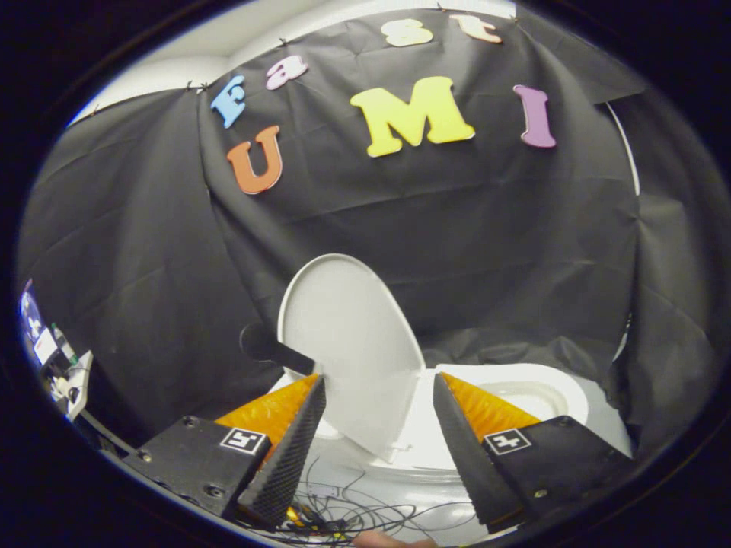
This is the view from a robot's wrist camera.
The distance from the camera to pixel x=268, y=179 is 100.8 cm.
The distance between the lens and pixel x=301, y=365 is 24.9 cm.
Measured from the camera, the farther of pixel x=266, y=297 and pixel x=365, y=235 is pixel x=266, y=297.
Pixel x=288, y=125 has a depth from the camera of 86.7 cm.
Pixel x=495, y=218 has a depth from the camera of 82.8 cm.
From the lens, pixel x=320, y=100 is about 77.3 cm away.
